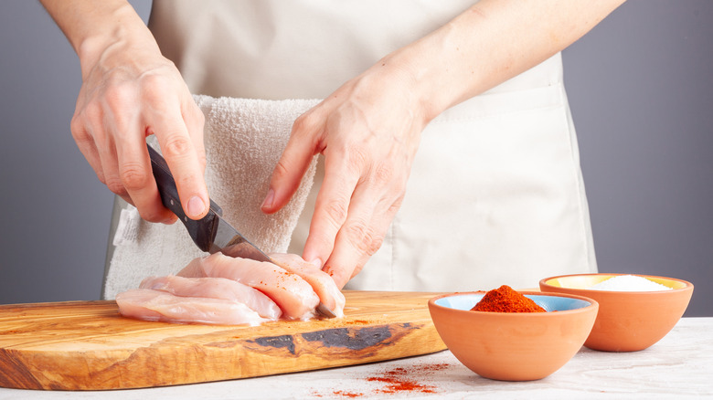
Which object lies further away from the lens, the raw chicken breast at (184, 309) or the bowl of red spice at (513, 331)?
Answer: the raw chicken breast
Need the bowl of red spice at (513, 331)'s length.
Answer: 0.10 m
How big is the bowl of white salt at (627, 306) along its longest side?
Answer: 0.11 m
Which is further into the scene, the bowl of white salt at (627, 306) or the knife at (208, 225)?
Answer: the knife
